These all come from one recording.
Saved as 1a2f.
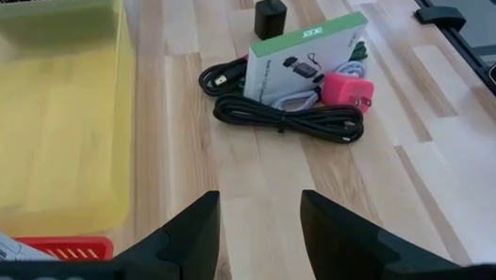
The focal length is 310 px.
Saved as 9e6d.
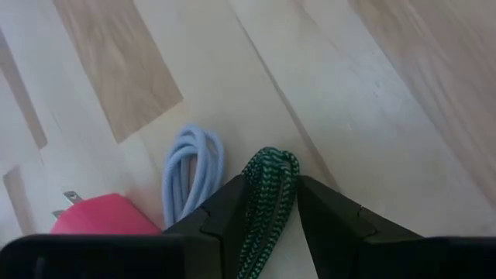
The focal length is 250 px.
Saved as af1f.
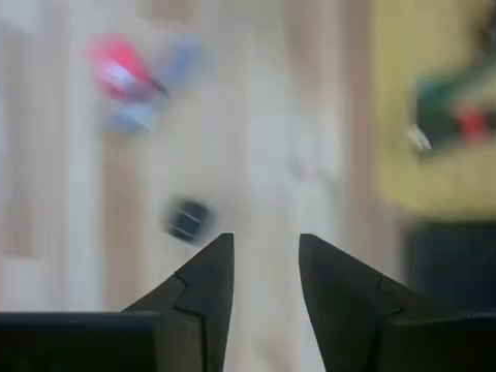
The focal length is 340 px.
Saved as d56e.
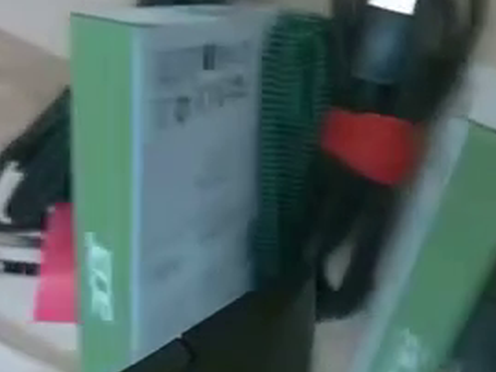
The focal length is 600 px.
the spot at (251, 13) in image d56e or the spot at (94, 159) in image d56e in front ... The spot at (94, 159) in image d56e.
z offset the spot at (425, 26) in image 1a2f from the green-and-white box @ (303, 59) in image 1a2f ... 0.13 metres.
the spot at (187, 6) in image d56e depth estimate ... 0.18 metres.
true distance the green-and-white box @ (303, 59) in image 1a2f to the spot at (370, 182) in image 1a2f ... 0.13 metres.
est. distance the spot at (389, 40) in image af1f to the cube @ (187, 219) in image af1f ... 0.25 metres.
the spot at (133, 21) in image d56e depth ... 0.13 metres.
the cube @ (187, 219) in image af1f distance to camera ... 0.26 metres.
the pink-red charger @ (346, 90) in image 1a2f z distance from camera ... 0.30 metres.
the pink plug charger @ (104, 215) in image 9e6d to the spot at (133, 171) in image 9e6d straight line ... 0.03 metres.
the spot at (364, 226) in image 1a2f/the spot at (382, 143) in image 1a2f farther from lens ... The spot at (382, 143) in image 1a2f.
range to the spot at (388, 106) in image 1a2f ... 0.34 metres.
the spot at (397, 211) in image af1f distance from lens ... 0.32 metres.
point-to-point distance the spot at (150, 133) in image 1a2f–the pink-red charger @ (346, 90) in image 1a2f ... 0.20 metres.
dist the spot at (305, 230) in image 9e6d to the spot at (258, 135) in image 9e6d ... 0.05 metres.
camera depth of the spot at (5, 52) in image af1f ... 0.30 metres.
